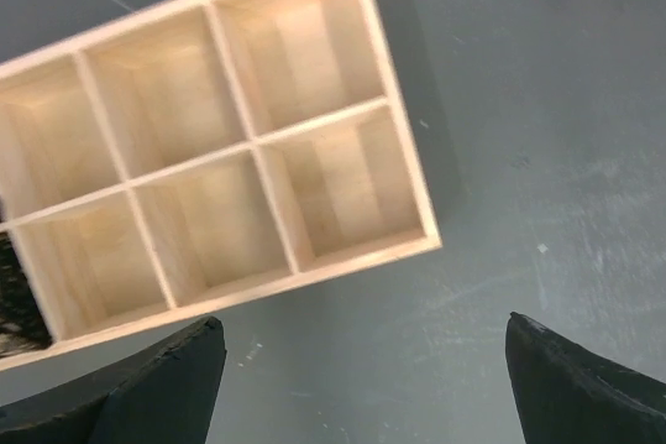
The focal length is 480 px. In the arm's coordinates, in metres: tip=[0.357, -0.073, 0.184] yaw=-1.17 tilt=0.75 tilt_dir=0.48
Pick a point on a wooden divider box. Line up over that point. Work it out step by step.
Wooden divider box: at (205, 166)
Going straight down, the gripper lands at: (385, 262)
Error right in the image ≈ -0.100 m
Error up in the image ≈ 0.060 m
Image right, in the arm's axes = (cos(yaw), sin(yaw)) = (cos(-1.17), sin(-1.17)) = (0.390, -0.921)
Image up, in the arm's axes = (-sin(yaw), cos(yaw)) = (0.921, 0.390)
Move = error right × image right + error up × image up = -0.100 × (0.390, -0.921) + 0.060 × (0.921, 0.390) = (0.016, 0.116) m
Target = tip + move = (0.357, -0.073) + (0.016, 0.116) = (0.373, 0.043) m
Length of the move = √(0.016² + 0.116²) = 0.117 m
Lined up before moving (within 0.02 m)? 0.117 ≥ 0.02, so no
